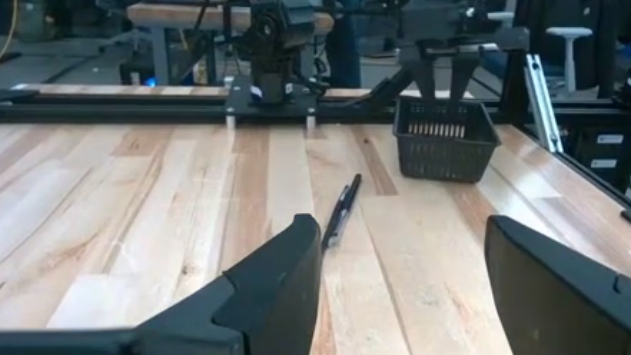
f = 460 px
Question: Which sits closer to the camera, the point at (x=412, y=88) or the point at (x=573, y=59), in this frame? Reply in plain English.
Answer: The point at (x=412, y=88), I think.

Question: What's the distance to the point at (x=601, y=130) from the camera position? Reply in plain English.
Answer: It's 68.3 centimeters away.

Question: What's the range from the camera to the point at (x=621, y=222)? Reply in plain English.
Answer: Roughly 42.1 centimeters.

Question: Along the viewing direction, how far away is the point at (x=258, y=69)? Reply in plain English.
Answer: 63.2 centimeters or so.

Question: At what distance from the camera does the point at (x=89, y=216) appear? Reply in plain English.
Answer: Roughly 43.0 centimeters from the viewpoint.

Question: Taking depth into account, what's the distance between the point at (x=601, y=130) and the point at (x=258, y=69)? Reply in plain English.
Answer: Roughly 53.6 centimeters in a straight line.

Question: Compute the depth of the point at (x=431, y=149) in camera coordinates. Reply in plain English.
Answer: That's 48.0 centimeters.

